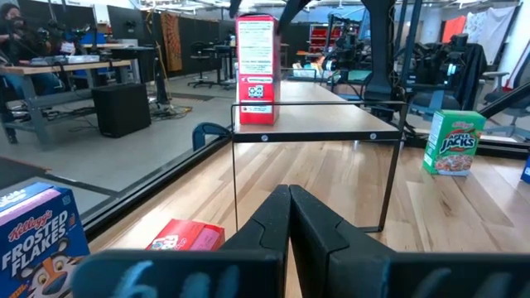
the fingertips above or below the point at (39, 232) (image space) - above
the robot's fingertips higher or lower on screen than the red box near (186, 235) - higher
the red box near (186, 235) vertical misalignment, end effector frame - 5.7 cm down
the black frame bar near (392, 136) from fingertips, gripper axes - 13.8 cm right, 3.6 cm down and 20.7 cm forward
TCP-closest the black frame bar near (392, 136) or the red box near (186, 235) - the red box
